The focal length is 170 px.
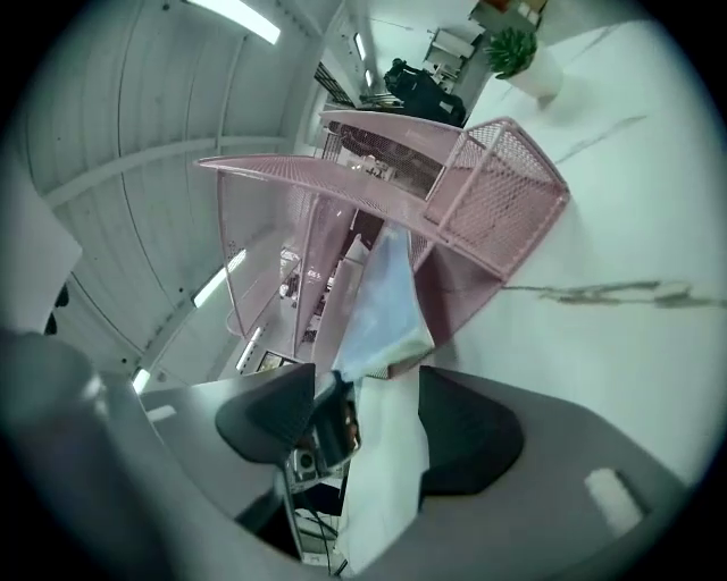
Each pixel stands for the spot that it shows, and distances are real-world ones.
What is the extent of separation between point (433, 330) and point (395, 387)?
11.5 cm

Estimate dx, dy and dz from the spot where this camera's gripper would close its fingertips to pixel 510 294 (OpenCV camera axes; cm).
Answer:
(13.1, -4.5, 1.4)

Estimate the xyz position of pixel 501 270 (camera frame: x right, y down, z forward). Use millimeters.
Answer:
(114, -12, 121)

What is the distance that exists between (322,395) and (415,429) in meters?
0.116

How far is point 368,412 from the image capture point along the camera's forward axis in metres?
0.291

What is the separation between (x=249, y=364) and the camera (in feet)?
15.391

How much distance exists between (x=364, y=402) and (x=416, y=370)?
0.649 feet

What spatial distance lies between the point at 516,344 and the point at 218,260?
131.75 inches

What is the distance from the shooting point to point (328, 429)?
153mm

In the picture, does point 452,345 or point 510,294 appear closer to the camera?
point 510,294

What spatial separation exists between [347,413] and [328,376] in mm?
54

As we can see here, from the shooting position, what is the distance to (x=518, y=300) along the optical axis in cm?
11.1

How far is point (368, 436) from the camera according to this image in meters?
0.249

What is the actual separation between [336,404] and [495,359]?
160mm

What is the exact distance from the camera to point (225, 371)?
295.7 cm

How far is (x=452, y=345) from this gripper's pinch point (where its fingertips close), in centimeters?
12.0

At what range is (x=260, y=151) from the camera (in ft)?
6.979

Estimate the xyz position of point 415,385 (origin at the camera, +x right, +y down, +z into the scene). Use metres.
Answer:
(0.066, 0.132, 0.202)

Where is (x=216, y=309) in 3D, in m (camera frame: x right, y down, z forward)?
(-2.721, 0.447, 2.569)

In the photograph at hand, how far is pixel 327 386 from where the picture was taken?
0.522 ft

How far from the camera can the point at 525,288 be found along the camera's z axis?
0.108 metres
